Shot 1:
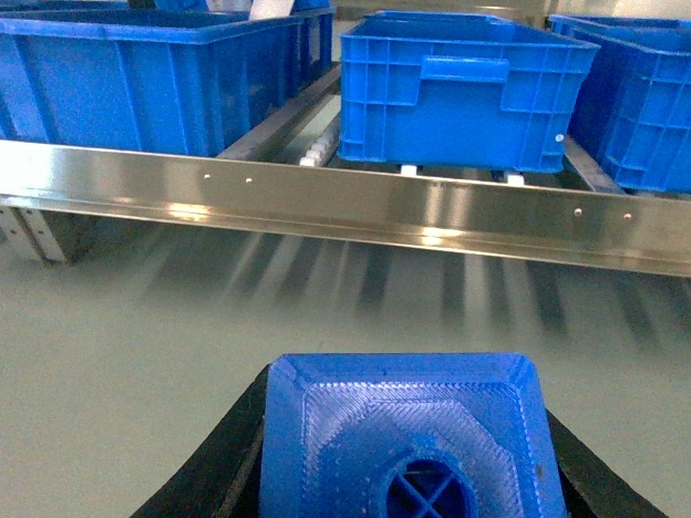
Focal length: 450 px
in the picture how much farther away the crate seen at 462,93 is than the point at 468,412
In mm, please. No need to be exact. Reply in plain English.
It's 526 mm farther away.
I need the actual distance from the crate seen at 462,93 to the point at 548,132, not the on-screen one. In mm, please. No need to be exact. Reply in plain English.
I'd say 133 mm.
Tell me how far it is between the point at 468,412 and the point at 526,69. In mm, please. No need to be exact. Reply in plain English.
Roughly 604 mm.
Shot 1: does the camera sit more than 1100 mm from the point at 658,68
Nope.
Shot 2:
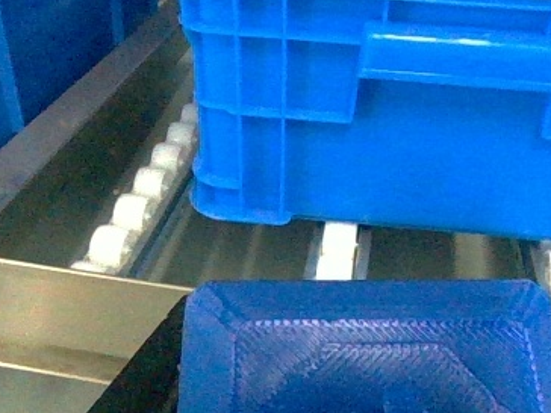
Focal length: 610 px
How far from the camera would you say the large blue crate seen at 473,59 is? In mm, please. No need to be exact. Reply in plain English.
Roughly 301 mm.
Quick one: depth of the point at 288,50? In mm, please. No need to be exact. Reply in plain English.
The depth is 327 mm.
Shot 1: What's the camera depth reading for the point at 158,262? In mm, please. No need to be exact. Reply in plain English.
1033 mm from the camera.
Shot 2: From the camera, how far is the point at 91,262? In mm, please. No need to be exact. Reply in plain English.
395 mm.
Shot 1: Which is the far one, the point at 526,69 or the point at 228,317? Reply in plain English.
It's the point at 228,317.
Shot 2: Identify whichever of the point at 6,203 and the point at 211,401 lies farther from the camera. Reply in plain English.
The point at 6,203 is more distant.
